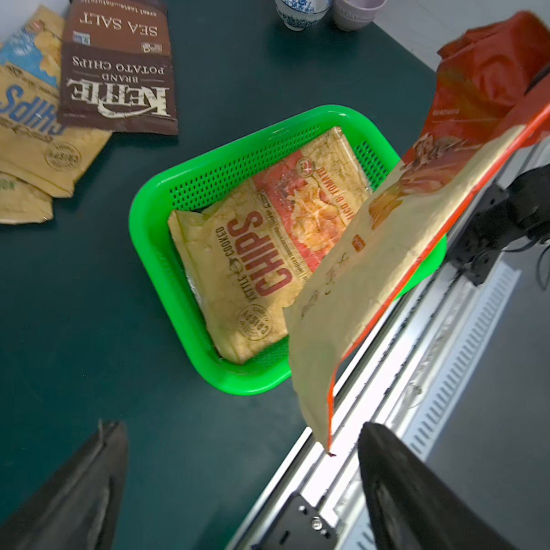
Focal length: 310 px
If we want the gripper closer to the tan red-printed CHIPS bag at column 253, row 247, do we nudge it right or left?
Right.
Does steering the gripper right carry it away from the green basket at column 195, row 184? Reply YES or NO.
YES.
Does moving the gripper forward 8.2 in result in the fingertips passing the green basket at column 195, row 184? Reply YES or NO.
NO.
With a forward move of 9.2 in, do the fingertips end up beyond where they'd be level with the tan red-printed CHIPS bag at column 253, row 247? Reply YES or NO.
NO.
